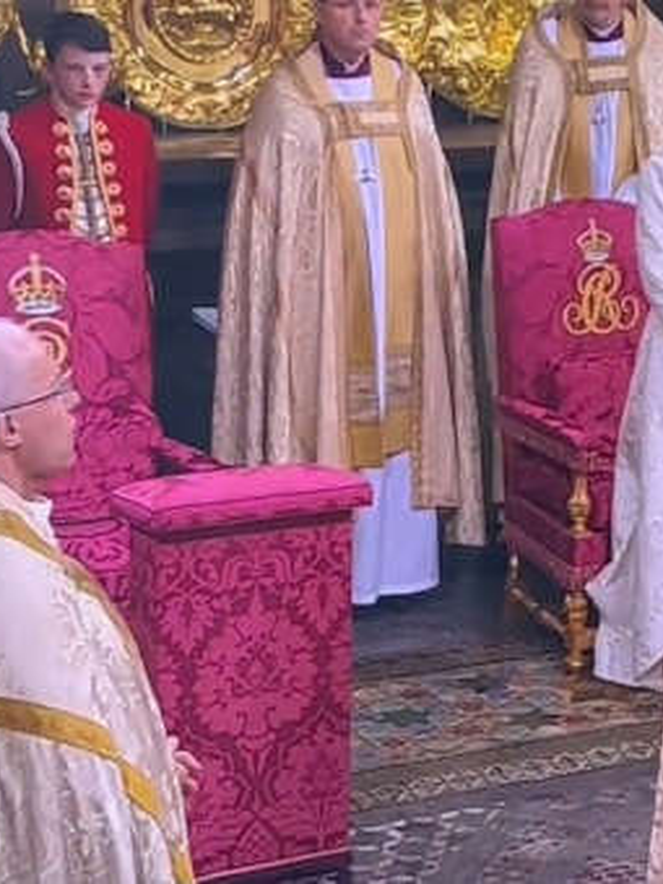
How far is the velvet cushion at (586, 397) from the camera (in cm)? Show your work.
Endpoints: (604, 357), (604, 453)
Real size: about 29.8 cm
Size in the image = 453 - 357 = 96 px
Focal length: about 2350 px
Depth = focal length * real size / size in the image = 2350 * 29.8 / 96 = 729.5 cm
